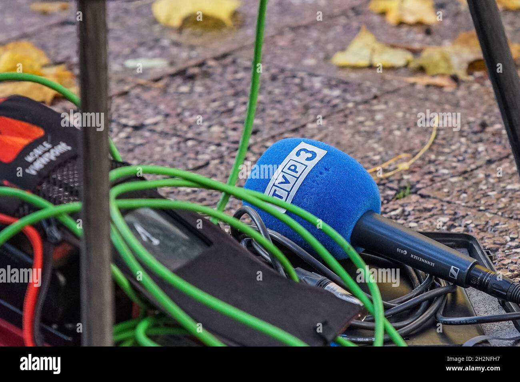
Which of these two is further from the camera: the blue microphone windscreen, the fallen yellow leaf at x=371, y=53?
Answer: the fallen yellow leaf
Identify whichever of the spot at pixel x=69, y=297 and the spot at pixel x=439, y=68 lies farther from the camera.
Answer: the spot at pixel x=439, y=68
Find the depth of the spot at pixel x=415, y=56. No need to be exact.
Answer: 1.4 metres
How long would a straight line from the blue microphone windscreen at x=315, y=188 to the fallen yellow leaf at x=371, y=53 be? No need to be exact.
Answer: 0.6 metres
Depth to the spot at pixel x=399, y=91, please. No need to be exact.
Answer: 1.3 metres
